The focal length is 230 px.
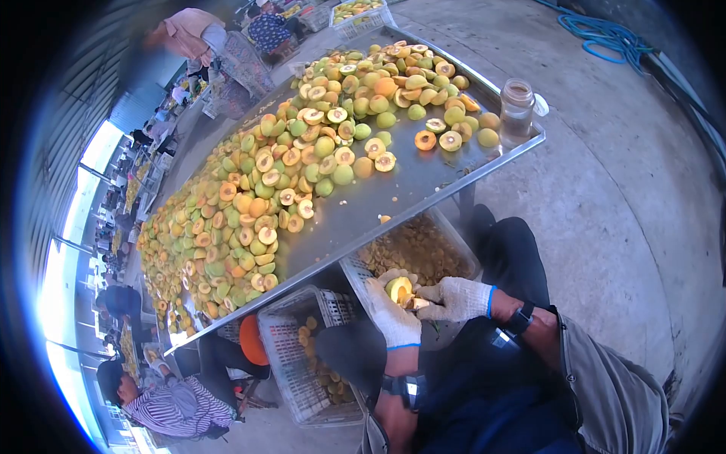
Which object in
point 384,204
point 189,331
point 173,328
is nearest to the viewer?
point 384,204

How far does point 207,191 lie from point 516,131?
0.996m

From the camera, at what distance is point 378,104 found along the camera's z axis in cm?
67.4

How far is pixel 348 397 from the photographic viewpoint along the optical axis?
0.866 meters

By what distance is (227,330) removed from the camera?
1.064 m

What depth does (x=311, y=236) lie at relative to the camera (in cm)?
72.9

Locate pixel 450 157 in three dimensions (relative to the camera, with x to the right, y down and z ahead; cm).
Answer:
(24.6, -19.9, 61.2)

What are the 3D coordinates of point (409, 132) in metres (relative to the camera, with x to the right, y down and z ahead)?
(0.141, -0.301, 0.691)

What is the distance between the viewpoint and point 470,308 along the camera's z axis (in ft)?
1.174

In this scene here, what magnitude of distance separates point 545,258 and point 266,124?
46.94 inches

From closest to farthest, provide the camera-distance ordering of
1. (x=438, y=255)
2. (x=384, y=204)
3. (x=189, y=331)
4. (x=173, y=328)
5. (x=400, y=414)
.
(x=400, y=414)
(x=384, y=204)
(x=438, y=255)
(x=189, y=331)
(x=173, y=328)

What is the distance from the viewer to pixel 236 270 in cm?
72.0

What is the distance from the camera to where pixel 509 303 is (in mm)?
332

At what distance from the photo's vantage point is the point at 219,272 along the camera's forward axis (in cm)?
72.1

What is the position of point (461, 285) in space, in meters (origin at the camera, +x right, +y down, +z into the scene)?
(0.176, 0.106, 0.386)

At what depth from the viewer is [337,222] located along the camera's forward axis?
69.6 centimetres

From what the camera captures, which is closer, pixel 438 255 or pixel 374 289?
pixel 374 289

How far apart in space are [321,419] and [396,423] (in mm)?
622

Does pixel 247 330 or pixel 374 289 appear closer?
pixel 374 289

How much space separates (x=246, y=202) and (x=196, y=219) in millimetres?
266

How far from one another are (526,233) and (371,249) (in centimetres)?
65.5

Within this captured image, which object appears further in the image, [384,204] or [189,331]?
[189,331]

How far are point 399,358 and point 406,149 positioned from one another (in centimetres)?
56.5
